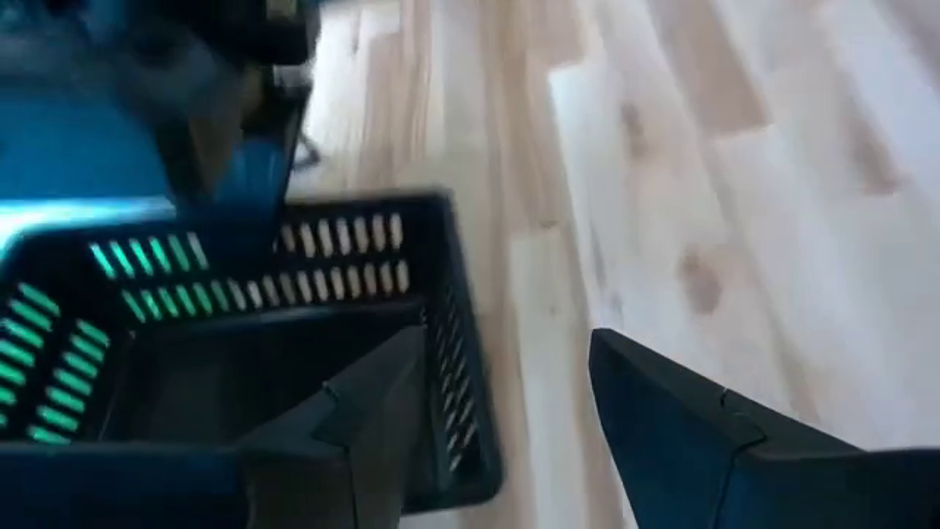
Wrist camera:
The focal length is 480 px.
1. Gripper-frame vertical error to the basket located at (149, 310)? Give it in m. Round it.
0.07 m down
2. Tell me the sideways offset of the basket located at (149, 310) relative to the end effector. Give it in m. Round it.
0.21 m left
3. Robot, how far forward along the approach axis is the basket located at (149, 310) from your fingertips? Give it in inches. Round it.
6 in
